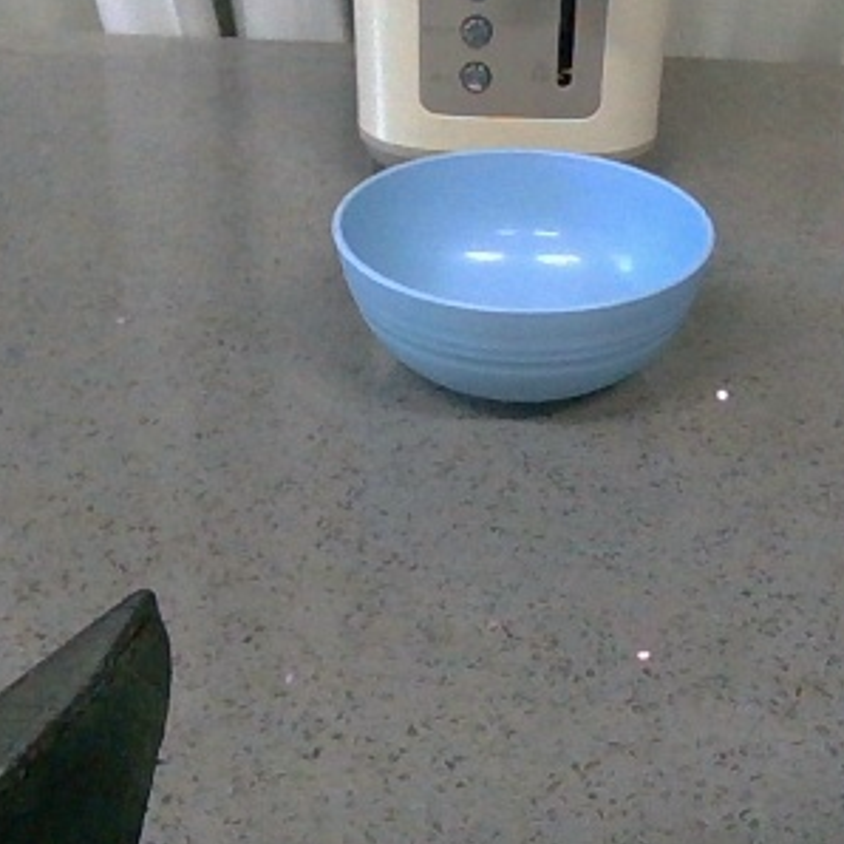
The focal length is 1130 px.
The real-world width of the blue bowl is close to 117mm.
In camera coordinates, the blue bowl has a depth of 468mm.
